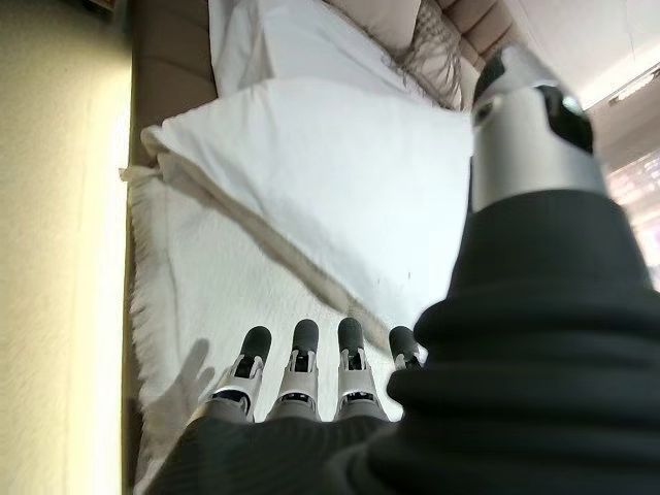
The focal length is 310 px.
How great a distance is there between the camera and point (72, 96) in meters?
0.678

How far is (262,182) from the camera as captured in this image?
1.171 ft

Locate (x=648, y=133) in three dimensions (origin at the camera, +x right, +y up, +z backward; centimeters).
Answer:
(219.2, 79.5, -209.5)

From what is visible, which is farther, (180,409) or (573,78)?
(573,78)

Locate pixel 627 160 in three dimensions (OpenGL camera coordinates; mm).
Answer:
(2144, 642, -2200)

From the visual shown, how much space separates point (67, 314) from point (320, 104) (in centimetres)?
51.5

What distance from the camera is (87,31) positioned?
77.2 cm

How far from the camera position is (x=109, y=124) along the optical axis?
2.296 ft

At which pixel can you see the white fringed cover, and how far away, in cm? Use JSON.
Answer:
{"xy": [207, 299], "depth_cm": 35.0}

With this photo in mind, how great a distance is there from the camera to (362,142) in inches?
17.19

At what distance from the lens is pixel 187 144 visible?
1.278 feet

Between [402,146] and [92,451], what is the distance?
641mm

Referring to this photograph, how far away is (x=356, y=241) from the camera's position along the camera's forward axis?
33.0 cm

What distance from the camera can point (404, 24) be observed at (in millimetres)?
1069

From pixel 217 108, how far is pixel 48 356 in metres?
0.442

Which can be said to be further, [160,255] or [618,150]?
[618,150]

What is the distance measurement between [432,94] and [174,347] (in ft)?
4.220

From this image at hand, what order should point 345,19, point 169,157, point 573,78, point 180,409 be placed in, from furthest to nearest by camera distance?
point 573,78
point 345,19
point 169,157
point 180,409
